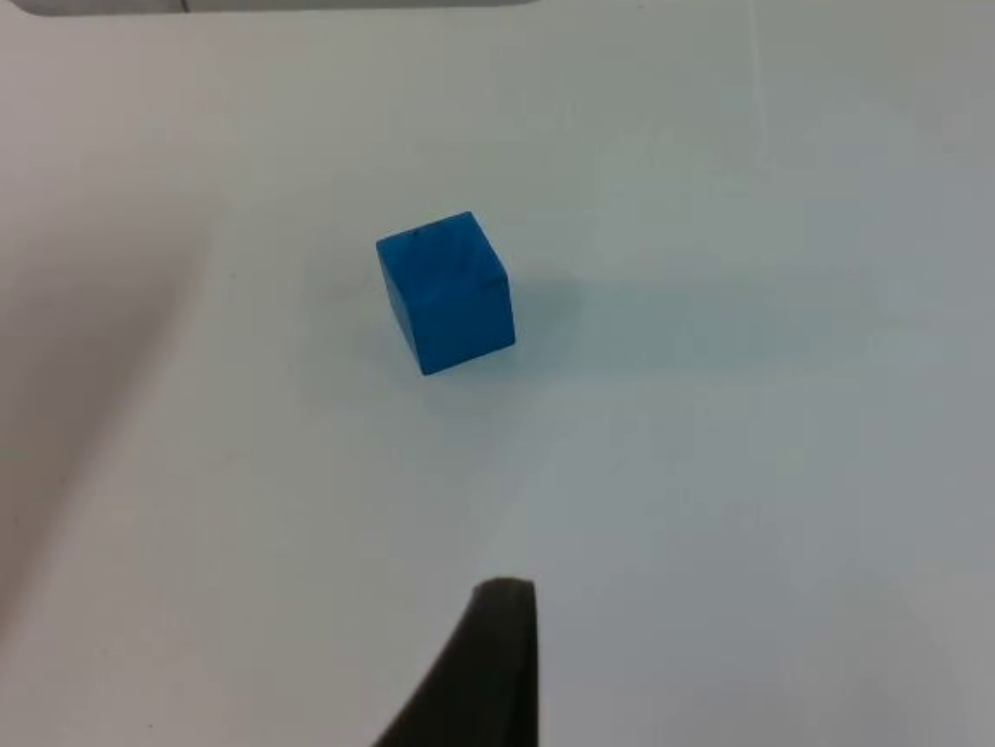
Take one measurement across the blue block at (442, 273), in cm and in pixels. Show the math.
Physical size ~ 6.6 cm
Edge pixels: (426, 226), (473, 357)
Size in pixels = sqrt((473 - 426)**2 + (357 - 226)**2) = 139 px
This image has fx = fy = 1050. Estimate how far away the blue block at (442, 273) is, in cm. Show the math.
Depth = focal length * physical size / size in pixels = 1050 * 6.6 / 139 = 49.9 cm
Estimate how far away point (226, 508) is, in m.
0.47
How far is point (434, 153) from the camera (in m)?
0.62
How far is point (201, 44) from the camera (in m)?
0.71
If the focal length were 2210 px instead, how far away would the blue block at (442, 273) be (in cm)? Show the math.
Depth = focal length * physical size / size in pixels = 2210 * 6.6 / 139 = 104.9 cm
